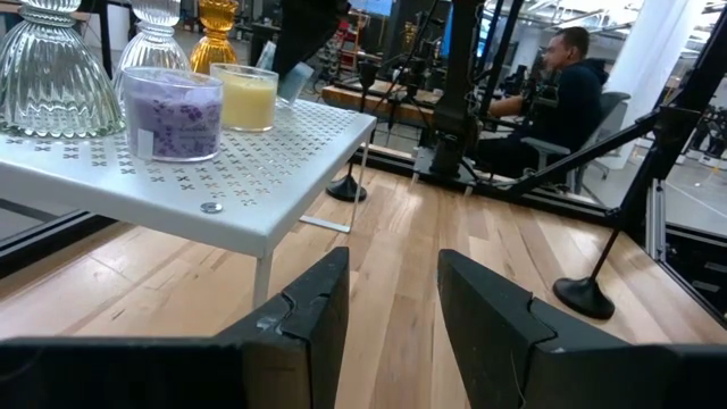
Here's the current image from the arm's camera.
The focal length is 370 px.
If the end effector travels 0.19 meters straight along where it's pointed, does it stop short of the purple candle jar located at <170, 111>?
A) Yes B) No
B
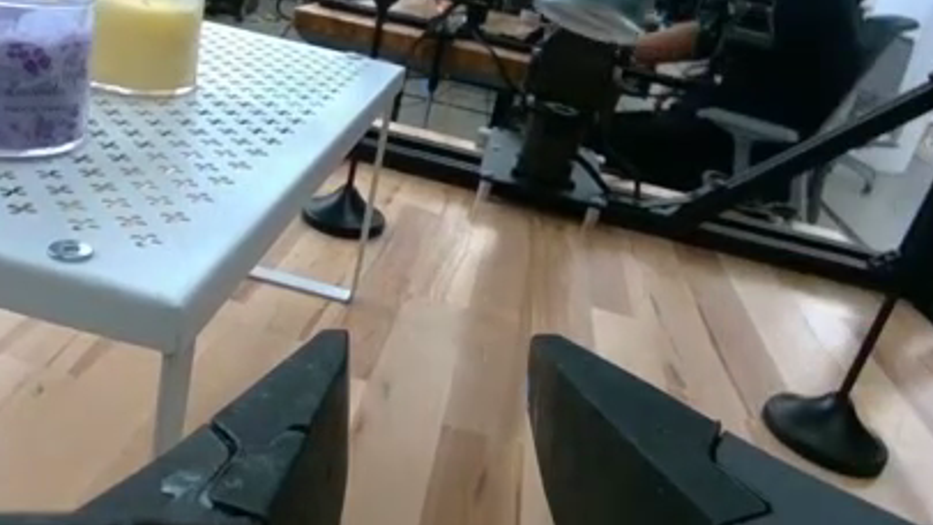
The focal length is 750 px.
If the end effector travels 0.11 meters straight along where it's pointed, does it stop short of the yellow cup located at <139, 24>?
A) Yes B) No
A
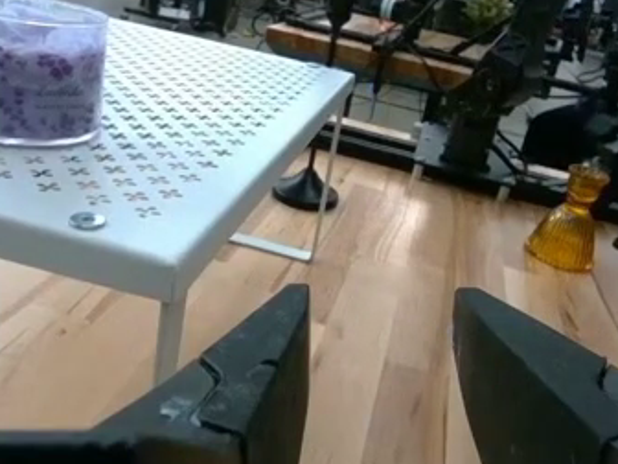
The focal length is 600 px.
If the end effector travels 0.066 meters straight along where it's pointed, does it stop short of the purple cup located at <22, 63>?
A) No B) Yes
B
